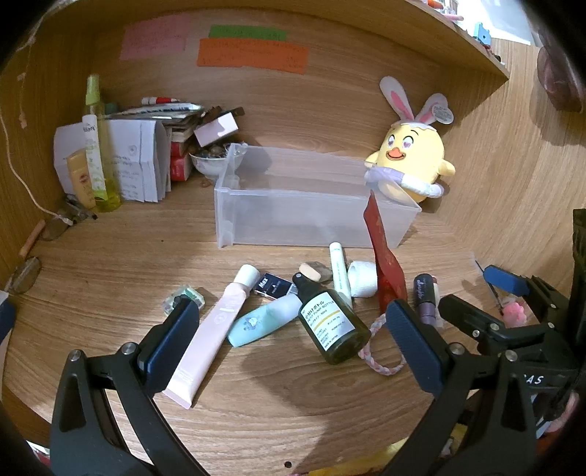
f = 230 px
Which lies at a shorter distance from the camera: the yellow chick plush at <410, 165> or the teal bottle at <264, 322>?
The teal bottle
